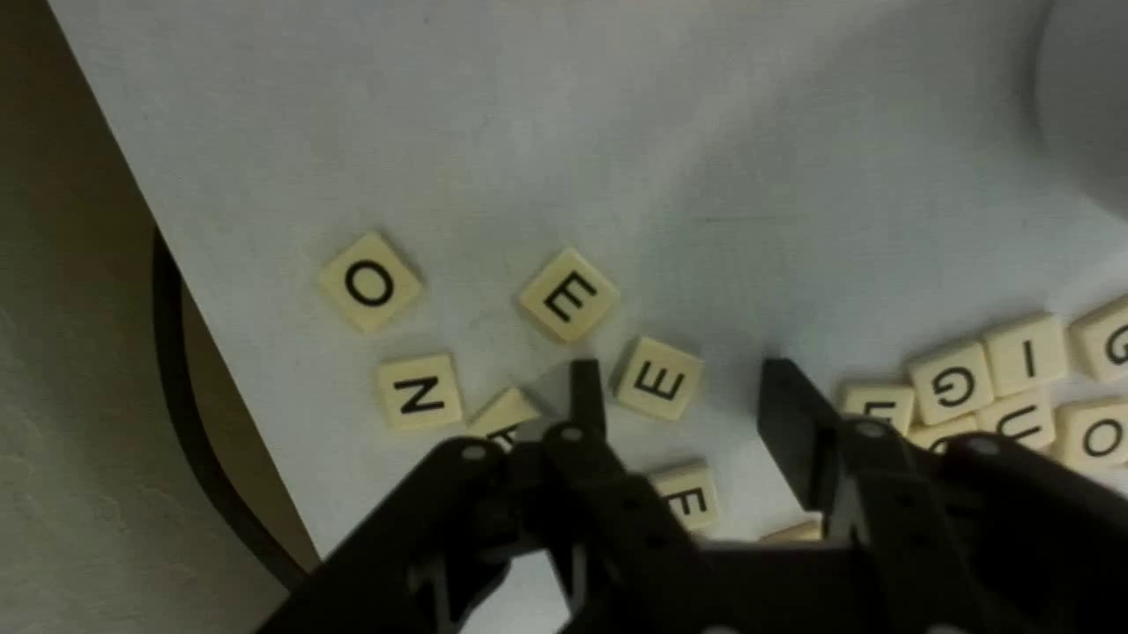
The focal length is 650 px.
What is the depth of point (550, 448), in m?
0.120
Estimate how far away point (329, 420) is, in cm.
17.2
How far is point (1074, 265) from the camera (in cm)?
15.9
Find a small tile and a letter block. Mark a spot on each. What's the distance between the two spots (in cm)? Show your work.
Small tile: pixel (569, 296), depth ≈ 15.9 cm
Letter block: pixel (949, 375), depth ≈ 16.5 cm
Offset across the image ≈ 9.9 cm
Depth offset = 16.5 - 15.9 = 0.6 cm
Total distance = √(offset across the image² + depth offset²) = √(9.9² + 0.6²) = 9.9 cm
